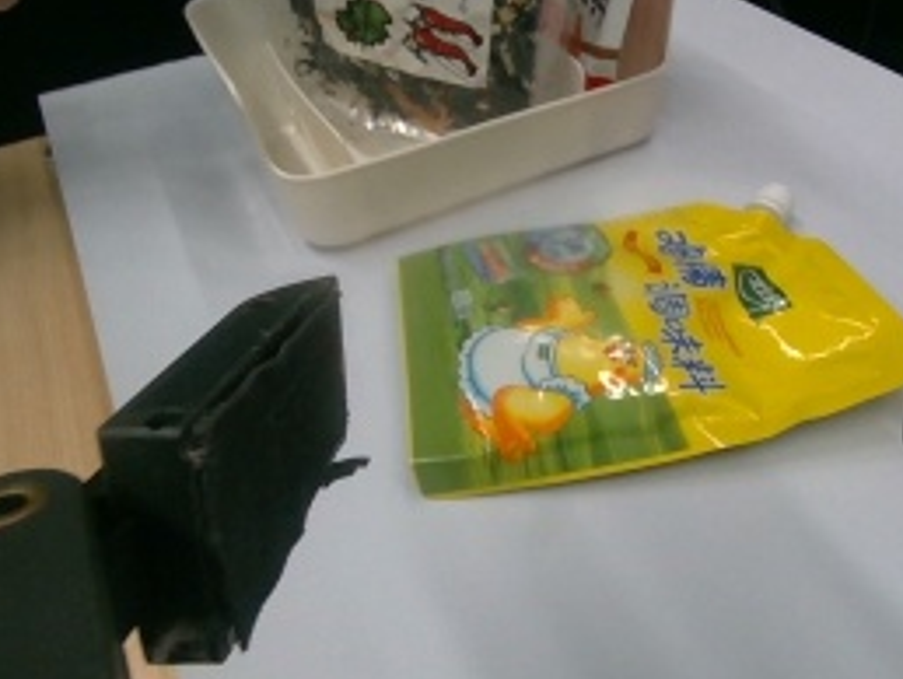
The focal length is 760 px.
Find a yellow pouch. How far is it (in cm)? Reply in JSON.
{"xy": [628, 344], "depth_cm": 30.3}
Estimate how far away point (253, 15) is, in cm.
41.6
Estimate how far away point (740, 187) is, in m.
0.42
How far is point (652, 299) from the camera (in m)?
0.32
